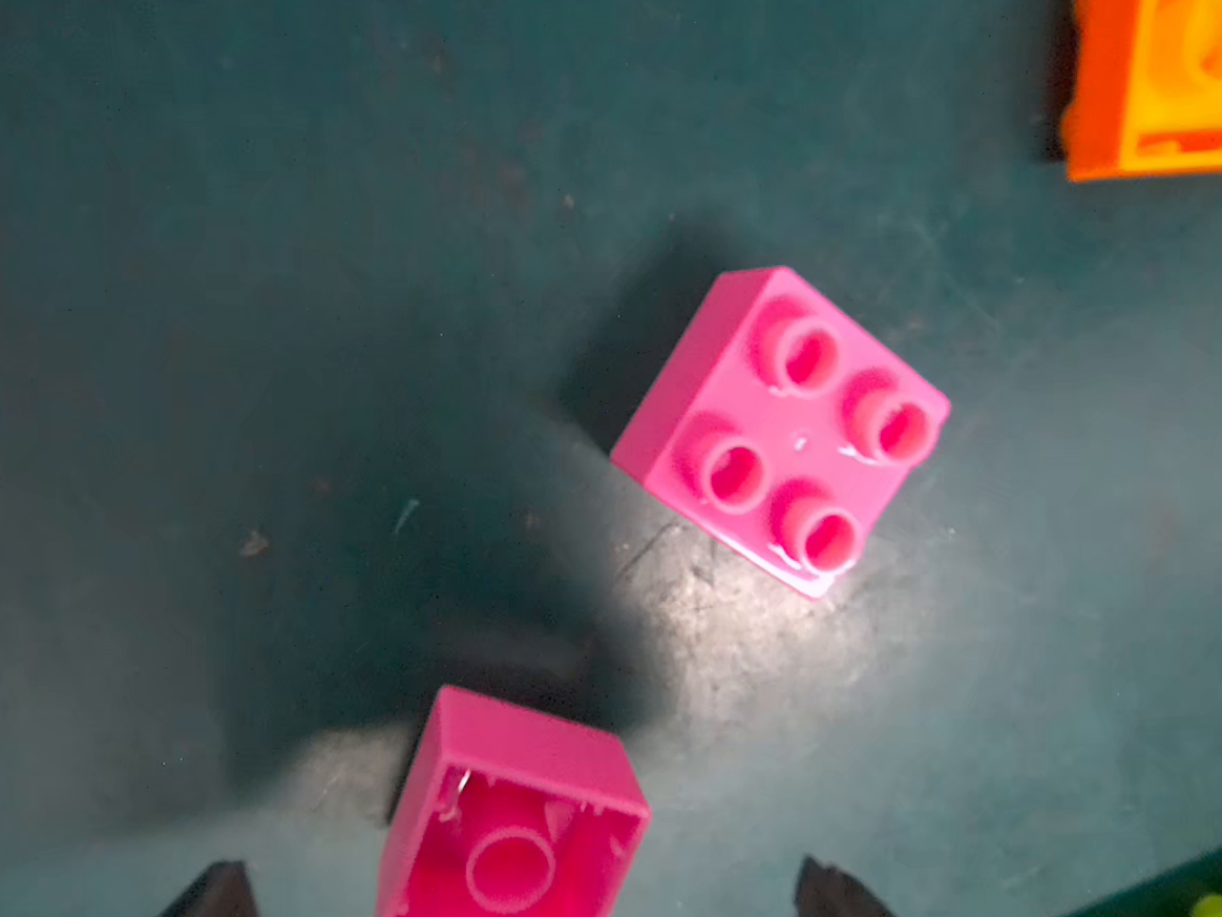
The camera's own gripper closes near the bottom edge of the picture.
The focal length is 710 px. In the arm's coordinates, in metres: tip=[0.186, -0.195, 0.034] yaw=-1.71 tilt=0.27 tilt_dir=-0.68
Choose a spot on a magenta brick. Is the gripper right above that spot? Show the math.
Magenta brick: pixel (507, 850)
Where the gripper would land: (529, 895)
Gap right in the picture ≈ -0.003 m
Gap up in the picture ≈ 0.004 m
Picture right, in the arm's axes = (cos(yaw), sin(yaw)) = (cos(-1.71), sin(-1.71)) = (-0.139, -0.990)
Picture up, in the arm's axes = (-sin(yaw), cos(yaw)) = (0.990, -0.139)
Move = gap right · picture right + gap up · picture up = -0.003 · (-0.139, -0.990) + 0.004 · (0.990, -0.139) = (0.004, 0.002) m
Target = tip + move = (0.186, -0.195) + (0.004, 0.002) = (0.190, -0.193) m
Distance to move = √(0.004² + 0.002²) = 0.004 m
Lined up (within 0.02 m)? 0.004 < 0.02, so yes
